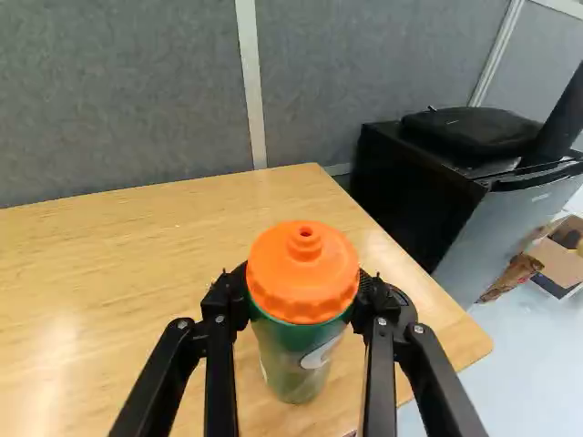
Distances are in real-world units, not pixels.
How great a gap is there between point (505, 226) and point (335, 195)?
447mm

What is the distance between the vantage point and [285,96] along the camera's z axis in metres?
0.589

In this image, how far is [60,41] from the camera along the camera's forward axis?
379 mm

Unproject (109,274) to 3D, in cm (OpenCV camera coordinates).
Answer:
(-32.4, 8.0, 36.9)

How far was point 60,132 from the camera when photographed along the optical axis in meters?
0.464

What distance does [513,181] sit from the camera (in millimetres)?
428

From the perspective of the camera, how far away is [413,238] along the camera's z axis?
0.618m

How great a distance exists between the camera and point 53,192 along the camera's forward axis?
0.530 m

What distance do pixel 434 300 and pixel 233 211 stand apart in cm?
43.8

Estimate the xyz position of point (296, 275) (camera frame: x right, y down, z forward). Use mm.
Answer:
(-1, 25, 113)

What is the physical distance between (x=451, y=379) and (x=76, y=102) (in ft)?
2.371

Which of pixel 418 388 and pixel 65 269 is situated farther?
pixel 65 269

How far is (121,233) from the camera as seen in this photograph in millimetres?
439

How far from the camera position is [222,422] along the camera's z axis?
0.256 ft

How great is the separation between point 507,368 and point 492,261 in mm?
582

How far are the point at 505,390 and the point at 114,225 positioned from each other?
1.442 m

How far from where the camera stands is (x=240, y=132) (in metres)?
0.605

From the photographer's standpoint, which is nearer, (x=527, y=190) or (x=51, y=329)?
(x=51, y=329)

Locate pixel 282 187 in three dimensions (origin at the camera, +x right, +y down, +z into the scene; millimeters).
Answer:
(-46, -116, 616)

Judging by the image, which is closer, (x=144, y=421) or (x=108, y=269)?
(x=144, y=421)

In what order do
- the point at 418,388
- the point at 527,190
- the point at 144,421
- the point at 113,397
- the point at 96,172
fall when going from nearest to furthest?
the point at 144,421 < the point at 418,388 < the point at 113,397 < the point at 527,190 < the point at 96,172

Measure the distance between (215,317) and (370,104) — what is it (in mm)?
775

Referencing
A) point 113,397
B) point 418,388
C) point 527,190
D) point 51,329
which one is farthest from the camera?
point 527,190
